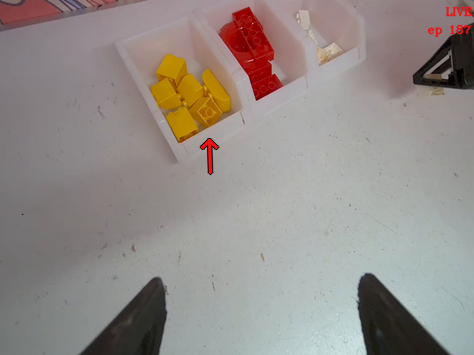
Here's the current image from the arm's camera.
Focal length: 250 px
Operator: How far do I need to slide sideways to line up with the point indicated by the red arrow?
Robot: 0.065 m to the left.
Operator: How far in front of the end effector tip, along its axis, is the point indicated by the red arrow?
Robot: Around 0.256 m.
